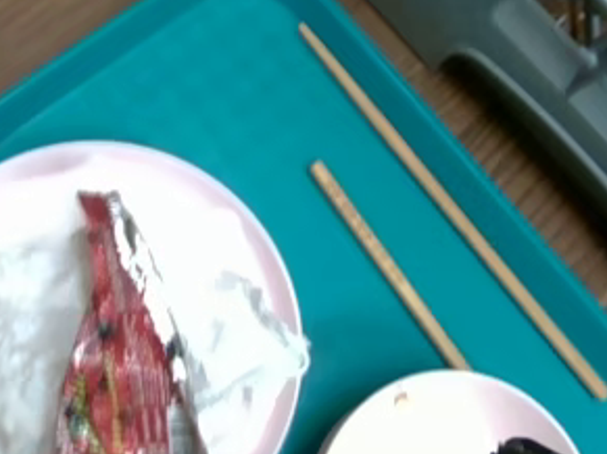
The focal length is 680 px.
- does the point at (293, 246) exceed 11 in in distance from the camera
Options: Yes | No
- Yes
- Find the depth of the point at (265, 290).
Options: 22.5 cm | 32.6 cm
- 32.6 cm
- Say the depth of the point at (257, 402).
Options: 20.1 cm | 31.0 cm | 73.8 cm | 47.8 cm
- 31.0 cm
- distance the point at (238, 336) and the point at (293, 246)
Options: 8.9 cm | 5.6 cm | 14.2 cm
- 5.6 cm
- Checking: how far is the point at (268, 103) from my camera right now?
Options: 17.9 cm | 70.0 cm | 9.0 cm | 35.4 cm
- 35.4 cm
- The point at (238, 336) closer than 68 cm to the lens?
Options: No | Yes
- Yes
